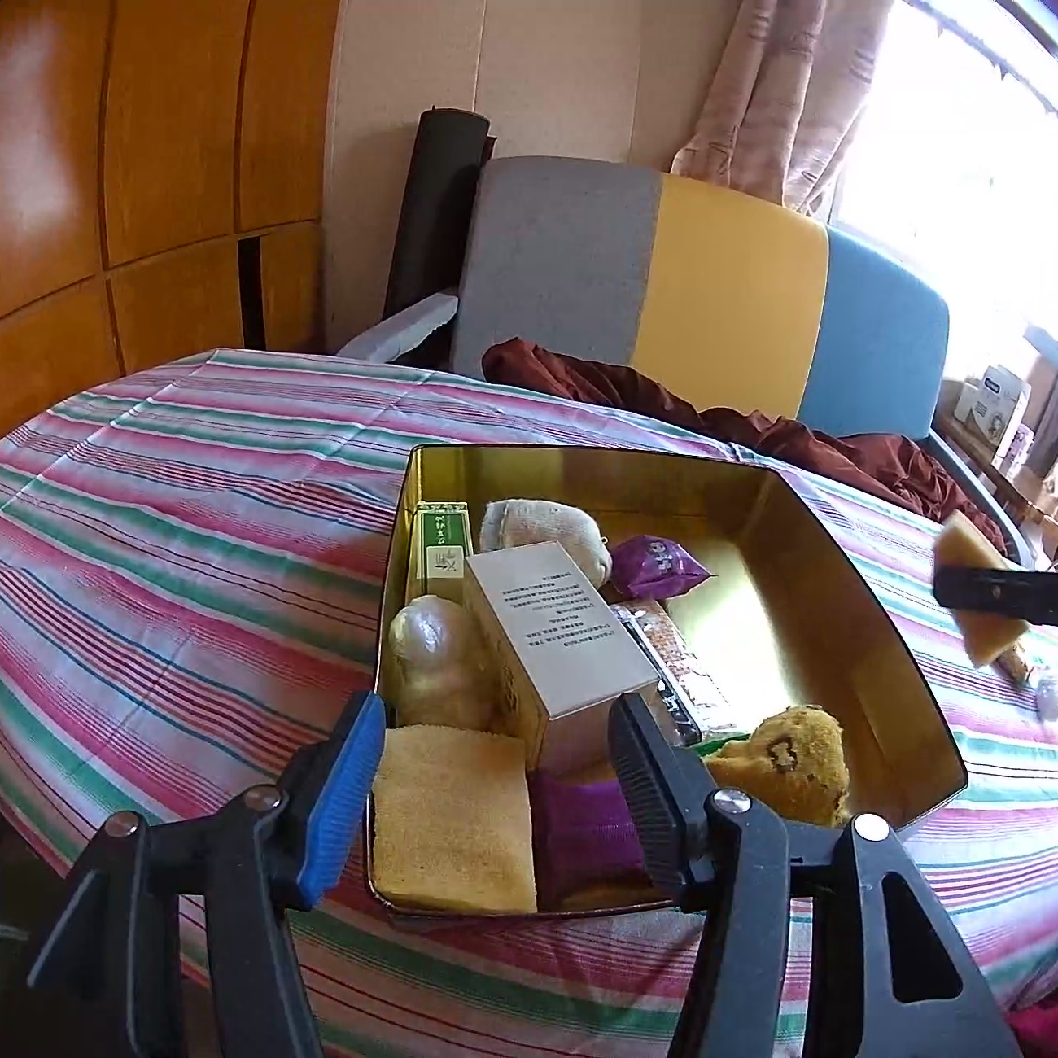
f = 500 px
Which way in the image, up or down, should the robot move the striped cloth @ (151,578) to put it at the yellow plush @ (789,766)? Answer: down
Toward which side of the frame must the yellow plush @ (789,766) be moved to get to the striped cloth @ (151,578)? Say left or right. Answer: left
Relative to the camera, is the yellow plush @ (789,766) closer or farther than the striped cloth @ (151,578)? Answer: closer
